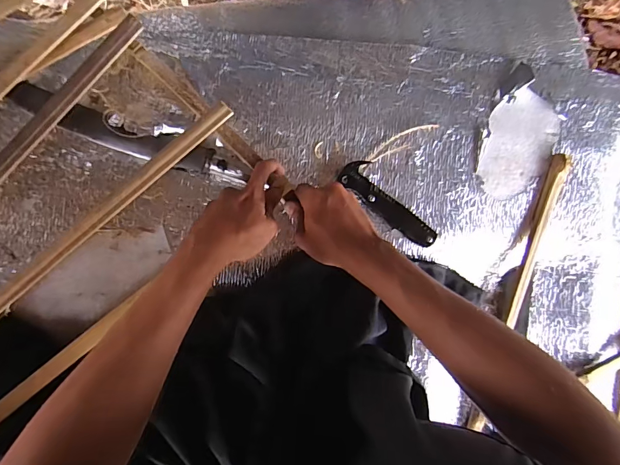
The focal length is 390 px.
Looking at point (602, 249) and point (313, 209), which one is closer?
point (313, 209)

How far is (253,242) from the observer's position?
0.413 m

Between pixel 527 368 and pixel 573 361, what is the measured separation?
14.87 inches

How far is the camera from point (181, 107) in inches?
19.71

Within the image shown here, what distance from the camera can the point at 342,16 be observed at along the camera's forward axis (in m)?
0.555

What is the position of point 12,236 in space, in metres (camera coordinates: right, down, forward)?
(-0.376, 0.005, 0.488)

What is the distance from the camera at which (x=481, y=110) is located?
1.825 feet

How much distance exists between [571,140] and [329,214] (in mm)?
409

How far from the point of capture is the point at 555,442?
0.285 metres

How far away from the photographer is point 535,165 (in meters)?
0.566

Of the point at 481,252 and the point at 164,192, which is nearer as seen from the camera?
the point at 164,192

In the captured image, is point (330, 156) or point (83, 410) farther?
point (330, 156)

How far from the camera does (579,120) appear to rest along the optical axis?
1.890 ft

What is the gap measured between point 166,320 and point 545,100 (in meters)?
0.588

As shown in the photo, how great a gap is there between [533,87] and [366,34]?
255 millimetres

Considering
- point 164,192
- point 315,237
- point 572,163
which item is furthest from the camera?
point 572,163

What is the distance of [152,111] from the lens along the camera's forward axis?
0.501 meters

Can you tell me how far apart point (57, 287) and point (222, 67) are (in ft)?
1.172

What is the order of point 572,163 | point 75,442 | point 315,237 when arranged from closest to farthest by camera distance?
point 75,442 < point 315,237 < point 572,163

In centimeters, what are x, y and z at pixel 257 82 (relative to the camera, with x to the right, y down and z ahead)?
(-7.1, -20.2, 51.9)

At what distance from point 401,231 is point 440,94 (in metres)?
0.201

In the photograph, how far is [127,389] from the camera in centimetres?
30.2

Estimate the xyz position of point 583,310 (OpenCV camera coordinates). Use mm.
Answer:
(418, 118, 594)
